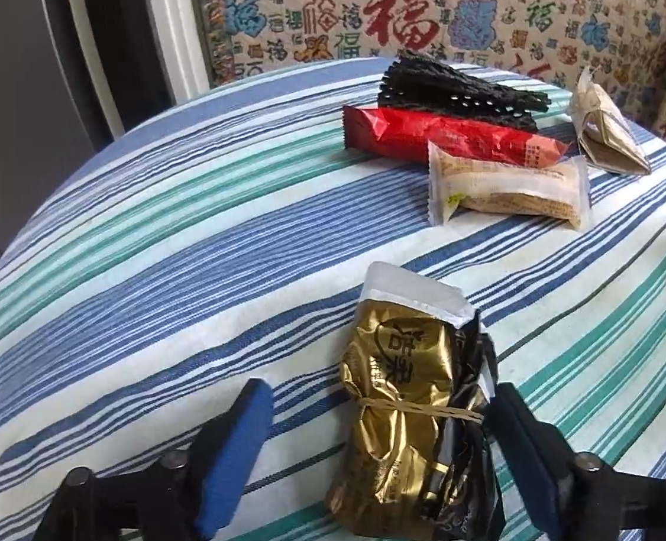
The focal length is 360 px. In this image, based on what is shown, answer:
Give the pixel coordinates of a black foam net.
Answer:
[460,94]

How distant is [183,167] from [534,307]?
0.228 metres

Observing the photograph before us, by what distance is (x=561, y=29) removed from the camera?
0.453 meters

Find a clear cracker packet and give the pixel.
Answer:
[507, 191]

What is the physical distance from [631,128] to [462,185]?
0.276m

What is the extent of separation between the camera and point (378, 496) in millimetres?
80

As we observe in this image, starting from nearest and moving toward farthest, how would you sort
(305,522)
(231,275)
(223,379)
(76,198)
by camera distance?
(305,522) → (223,379) → (231,275) → (76,198)

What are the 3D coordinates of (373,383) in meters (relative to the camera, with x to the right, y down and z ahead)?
(0.011, 0.032, 0.099)

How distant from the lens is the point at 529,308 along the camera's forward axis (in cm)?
13.5

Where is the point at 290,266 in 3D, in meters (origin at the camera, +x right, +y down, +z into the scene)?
(-0.019, -0.002, 0.160)

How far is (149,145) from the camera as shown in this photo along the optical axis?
26.5 centimetres

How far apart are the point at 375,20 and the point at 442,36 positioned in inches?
4.27

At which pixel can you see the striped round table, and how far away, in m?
(146, 268), 0.170 m

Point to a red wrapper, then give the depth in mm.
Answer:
(442, 135), 182 mm

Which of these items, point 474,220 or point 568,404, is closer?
point 568,404

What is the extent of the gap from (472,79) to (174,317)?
0.228 m

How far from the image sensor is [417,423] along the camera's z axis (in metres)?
0.090

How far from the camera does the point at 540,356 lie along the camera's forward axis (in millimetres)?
120

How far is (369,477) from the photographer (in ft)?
0.274

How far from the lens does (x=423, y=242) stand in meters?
0.164

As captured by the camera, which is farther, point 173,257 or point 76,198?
point 76,198
